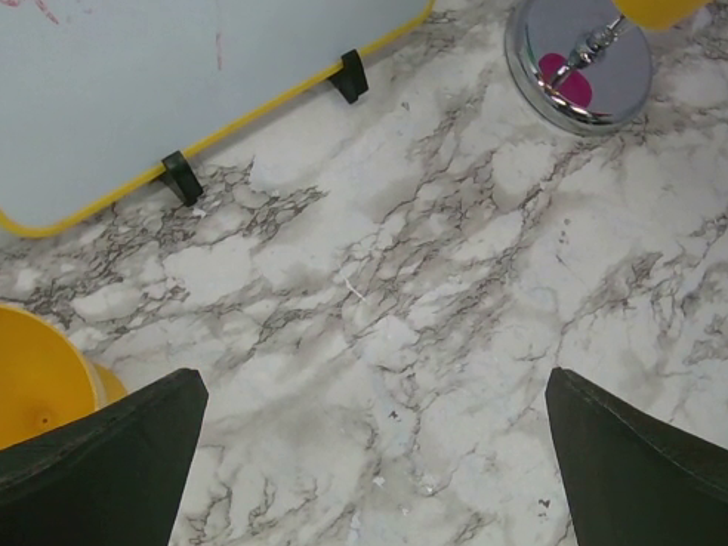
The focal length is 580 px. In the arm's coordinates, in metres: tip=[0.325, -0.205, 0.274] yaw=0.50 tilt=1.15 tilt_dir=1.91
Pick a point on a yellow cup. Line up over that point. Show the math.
Yellow cup: pixel (6, 379)
Going straight down, the gripper lands at: (264, 427)
Gap right in the image ≈ -0.131 m
Gap up in the image ≈ 0.017 m
Image right, in the arm's axes = (cos(yaw), sin(yaw)) = (cos(0.50), sin(0.50)) = (0.878, 0.479)
Image up, in the arm's axes = (-sin(yaw), cos(yaw)) = (-0.479, 0.878)
Move = gap right × image right + gap up × image up = -0.131 × (0.878, 0.479) + 0.017 × (-0.479, 0.878) = (-0.123, -0.048) m
New position = tip + move = (0.325, -0.205) + (-0.123, -0.048) = (0.202, -0.253) m
Distance to move = √((-0.123)² + (-0.048)²) = 0.132 m
Lined up before moving (within 0.02 m)? 0.132 ≥ 0.02, so no
